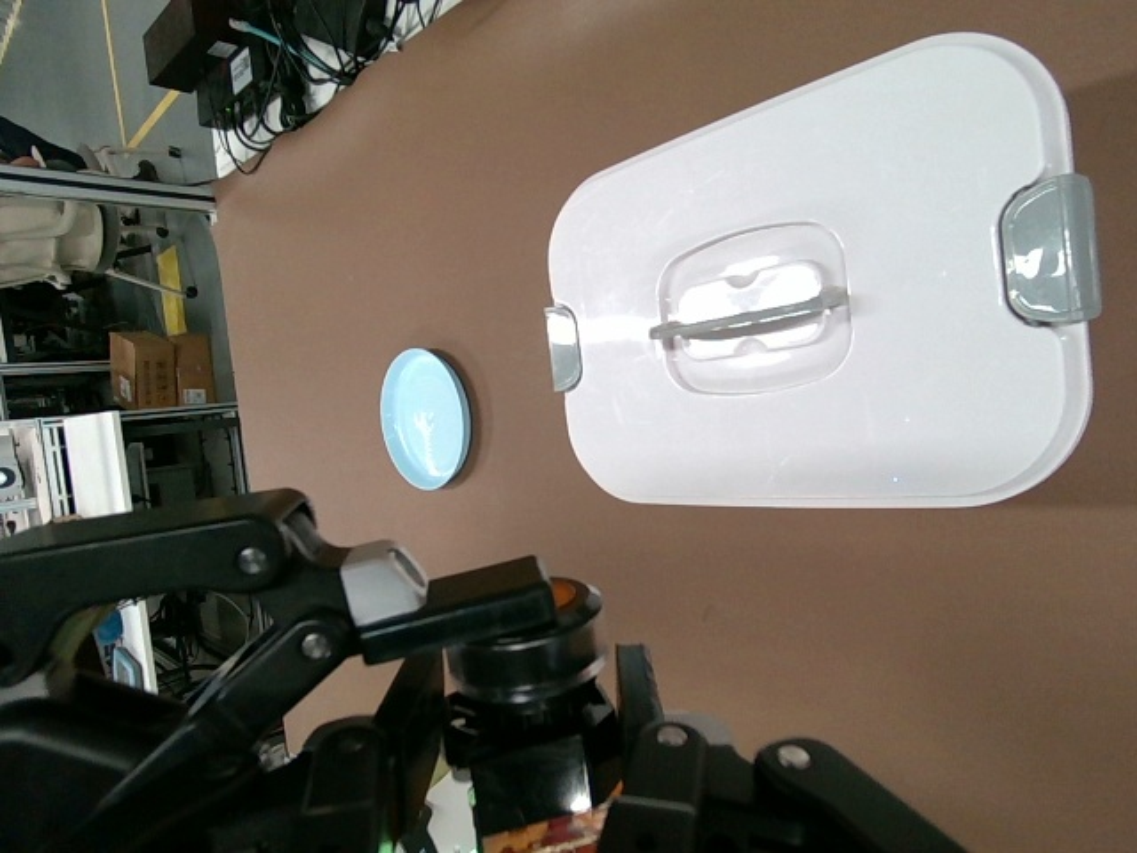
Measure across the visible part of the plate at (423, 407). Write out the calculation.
Real size ~ 18.5 cm
Edge pixels: (425, 350), (425, 489)
Apparent size = 489 - 350 = 139 px
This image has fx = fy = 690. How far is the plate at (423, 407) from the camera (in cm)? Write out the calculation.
Depth = focal length * real size / apparent size = 690 * 18.5 / 139 = 91.8 cm
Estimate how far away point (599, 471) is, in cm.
51.2
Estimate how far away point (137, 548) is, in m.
0.118
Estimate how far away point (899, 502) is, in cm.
37.3
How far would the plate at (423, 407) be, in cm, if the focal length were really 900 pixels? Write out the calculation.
Depth = focal length * real size / apparent size = 900 * 18.5 / 139 = 119.8 cm
